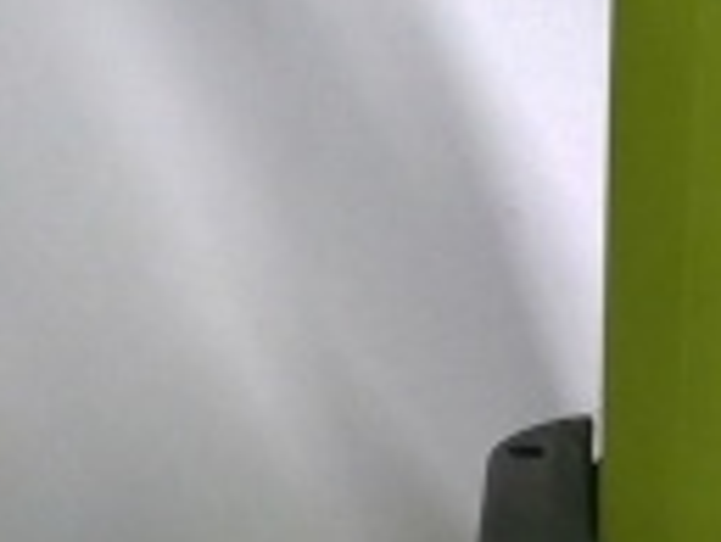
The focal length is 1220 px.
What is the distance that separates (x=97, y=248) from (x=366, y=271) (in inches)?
1.55

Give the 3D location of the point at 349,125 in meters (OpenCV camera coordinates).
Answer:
(-0.001, -0.022, 0.198)

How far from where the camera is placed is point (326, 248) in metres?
0.182

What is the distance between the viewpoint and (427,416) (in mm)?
173

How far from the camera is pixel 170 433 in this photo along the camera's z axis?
0.153 m

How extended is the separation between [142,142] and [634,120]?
4.38 inches

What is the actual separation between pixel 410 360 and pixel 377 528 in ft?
0.094

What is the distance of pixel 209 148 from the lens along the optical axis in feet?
0.597

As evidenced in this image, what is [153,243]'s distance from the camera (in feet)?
0.550

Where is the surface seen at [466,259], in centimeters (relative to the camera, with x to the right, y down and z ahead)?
(1.7, -0.2, 19.4)

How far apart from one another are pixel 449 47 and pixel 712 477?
15.4cm

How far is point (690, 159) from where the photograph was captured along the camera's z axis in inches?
2.93

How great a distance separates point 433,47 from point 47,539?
0.383 feet

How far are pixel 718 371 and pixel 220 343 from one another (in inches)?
3.79

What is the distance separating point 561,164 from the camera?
0.722 feet

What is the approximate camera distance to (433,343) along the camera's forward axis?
18.1cm

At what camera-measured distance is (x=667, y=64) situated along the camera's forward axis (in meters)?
0.074

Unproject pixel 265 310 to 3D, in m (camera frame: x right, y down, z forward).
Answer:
(-0.012, 0.006, 0.170)
